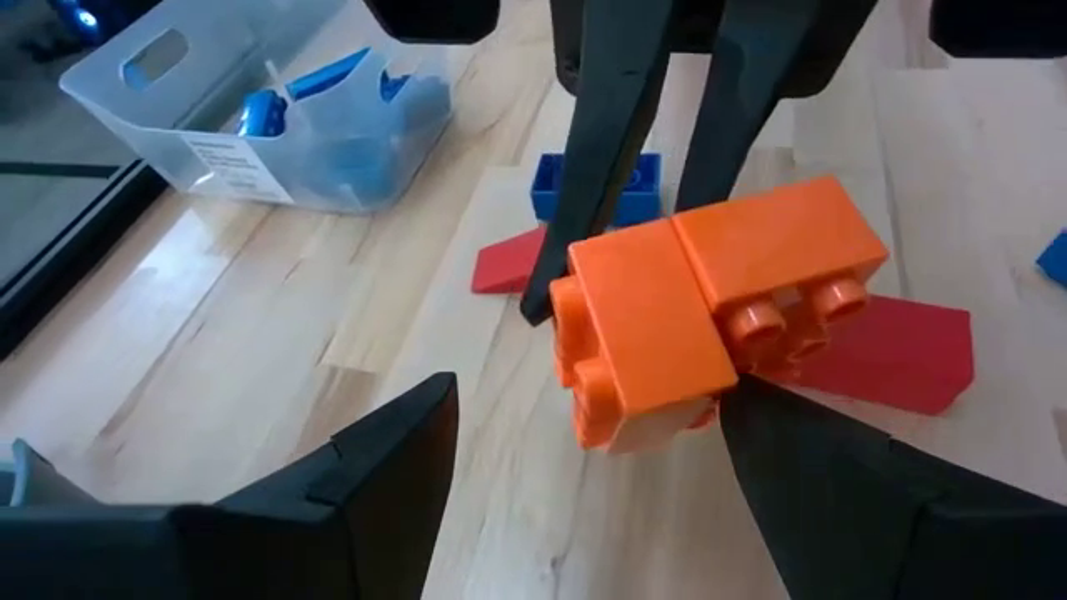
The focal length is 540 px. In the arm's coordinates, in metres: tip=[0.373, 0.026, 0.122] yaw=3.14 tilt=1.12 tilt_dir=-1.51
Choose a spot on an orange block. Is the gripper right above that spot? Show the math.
Orange block: at (642, 359)
Going straight down, the gripper lands at: (588, 399)
Gap right in the picture ≈ 0.010 m
Gap up in the picture ≈ -0.007 m, ignoring height (the point only appears above the landing spot because of the viewpoint)
Picture right, in the arm's axes = (cos(yaw), sin(yaw)) = (cos(3.14), sin(3.14)) = (-1.000, 0.002)
Picture up, in the arm's axes = (-sin(yaw), cos(yaw)) = (-0.002, -1.000)
Move = gap right * picture right + gap up * picture up = 0.010 * (-1.000, 0.002) + (-0.007) * (-0.002, -1.000) = (-0.010, 0.007) m
Target = tip + move = (0.373, 0.026) + (-0.010, 0.007) = (0.363, 0.033) m
Length of the move = sqrt((-0.010)^2 + 0.007^2) = 0.012 m
Lined up (within 0.02 m)? 0.012 < 0.02, so yes
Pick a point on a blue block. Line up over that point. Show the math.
Blue block: at (639, 209)
Going straight down, the gripper lands at: (588, 399)
Gap right in the picture ≈ 0.030 m
Gap up in the picture ≈ 0.161 m
Picture right, in the arm's axes = (cos(yaw), sin(yaw)) = (cos(3.14), sin(3.14)) = (-1.000, 0.002)
Picture up, in the arm's axes = (-sin(yaw), cos(yaw)) = (-0.002, -1.000)
Move = gap right * picture right + gap up * picture up = 0.030 * (-1.000, 0.002) + 0.161 * (-0.002, -1.000) = (-0.030, -0.161) m
Target = tip + move = (0.373, 0.026) + (-0.030, -0.161) = (0.343, -0.135) m
Length of the move = sqrt((-0.030)^2 + (-0.161)^2) = 0.164 m
Lined up before the move (within 0.02 m)? 0.164 >= 0.02, so no
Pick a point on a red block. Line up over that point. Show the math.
Red block: at (894, 360)
Going straight down, the gripper lands at: (588, 399)
Gap right in the picture ≈ 0.104 m
Gap up in the picture ≈ 0.053 m
Picture right, in the arm's axes = (cos(yaw), sin(yaw)) = (cos(3.14), sin(3.14)) = (-1.000, 0.002)
Picture up, in the arm's axes = (-sin(yaw), cos(yaw)) = (-0.002, -1.000)
Move = gap right * picture right + gap up * picture up = 0.104 * (-1.000, 0.002) + 0.053 * (-0.002, -1.000) = (-0.104, -0.053) m
Target = tip + move = (0.373, 0.026) + (-0.104, -0.053) = (0.269, -0.027) m
Length of the move = sqrt((-0.104)^2 + (-0.053)^2) = 0.117 m
Lined up before the move (within 0.02 m)? 0.117 >= 0.02, so no
